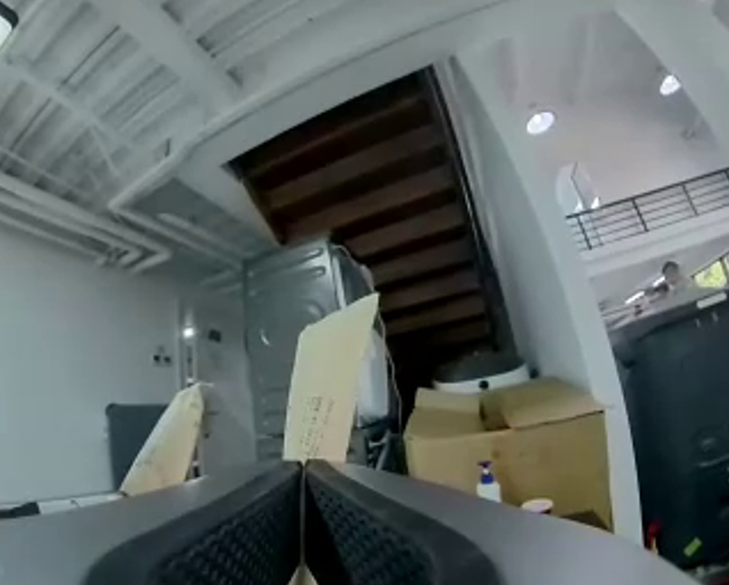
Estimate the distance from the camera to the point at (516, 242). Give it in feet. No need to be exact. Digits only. 5
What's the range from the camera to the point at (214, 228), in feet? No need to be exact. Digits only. 8
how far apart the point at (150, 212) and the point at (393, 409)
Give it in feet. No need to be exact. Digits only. 6
